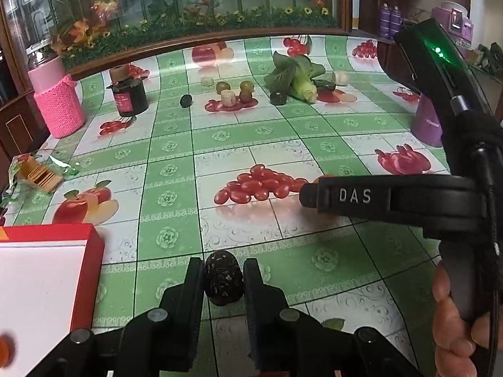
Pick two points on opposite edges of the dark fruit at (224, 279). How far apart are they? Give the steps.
Real size ≈ 2.6 cm
Opposite edges: (224, 250), (224, 305)
Size in the image = 305 − 250 = 55 px
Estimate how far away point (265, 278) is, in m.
0.19
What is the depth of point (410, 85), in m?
0.44
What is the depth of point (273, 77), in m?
0.42
